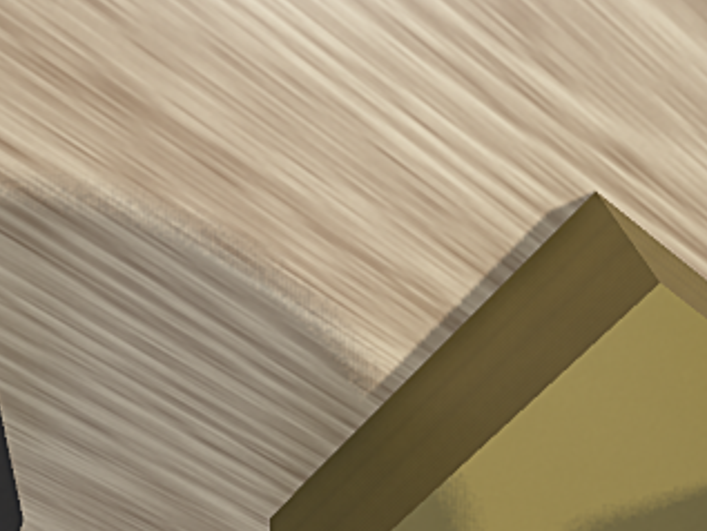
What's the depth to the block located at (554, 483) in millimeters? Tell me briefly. Roughly 93 millimetres from the viewpoint.
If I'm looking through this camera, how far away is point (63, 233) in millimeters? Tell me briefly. Roughly 97 millimetres from the viewpoint.
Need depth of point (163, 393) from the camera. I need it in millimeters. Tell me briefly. 107 millimetres, roughly.
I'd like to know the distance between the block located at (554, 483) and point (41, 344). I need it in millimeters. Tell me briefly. roughly 54 millimetres
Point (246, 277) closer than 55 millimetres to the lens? no
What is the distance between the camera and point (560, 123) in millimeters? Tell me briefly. The depth is 96 millimetres.
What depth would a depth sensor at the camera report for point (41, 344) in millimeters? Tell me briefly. Somewhere near 103 millimetres.
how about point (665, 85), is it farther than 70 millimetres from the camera yes
